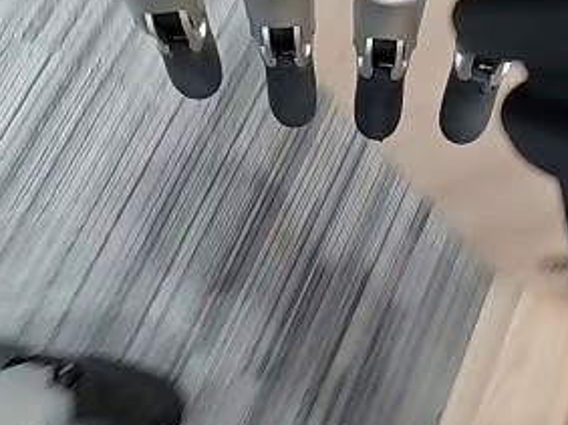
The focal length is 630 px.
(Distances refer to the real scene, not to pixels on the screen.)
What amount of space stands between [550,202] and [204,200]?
312 mm

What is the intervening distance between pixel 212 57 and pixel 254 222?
44.9 cm

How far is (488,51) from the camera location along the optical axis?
6.9 cm

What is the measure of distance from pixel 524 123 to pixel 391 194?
0.61 m

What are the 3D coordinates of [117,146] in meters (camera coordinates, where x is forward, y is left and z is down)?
(0.592, 0.149, -0.058)

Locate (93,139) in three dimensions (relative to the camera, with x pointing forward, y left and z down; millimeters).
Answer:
(587, 168, -63)

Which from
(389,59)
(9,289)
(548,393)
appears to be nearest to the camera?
(389,59)

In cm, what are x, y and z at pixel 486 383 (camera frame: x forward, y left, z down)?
(61.6, -20.9, 17.6)

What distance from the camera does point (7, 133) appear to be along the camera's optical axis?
1.858 feet

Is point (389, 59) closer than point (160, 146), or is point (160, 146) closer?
point (389, 59)

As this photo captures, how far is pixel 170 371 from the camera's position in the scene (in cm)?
57.2

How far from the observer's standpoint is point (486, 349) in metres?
0.64

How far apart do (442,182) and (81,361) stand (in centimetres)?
36.9

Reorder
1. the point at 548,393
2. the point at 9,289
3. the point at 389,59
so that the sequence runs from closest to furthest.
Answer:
1. the point at 389,59
2. the point at 9,289
3. the point at 548,393

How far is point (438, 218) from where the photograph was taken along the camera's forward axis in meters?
0.68

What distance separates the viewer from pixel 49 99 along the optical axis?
0.58 m

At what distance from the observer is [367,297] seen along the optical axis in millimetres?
644

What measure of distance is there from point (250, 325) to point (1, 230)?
23.0 cm

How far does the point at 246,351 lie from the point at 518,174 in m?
0.30

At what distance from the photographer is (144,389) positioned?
54.6 cm

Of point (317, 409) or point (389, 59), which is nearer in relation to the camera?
point (389, 59)

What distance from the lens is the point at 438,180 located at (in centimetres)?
61.3

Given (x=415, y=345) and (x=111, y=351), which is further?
(x=415, y=345)
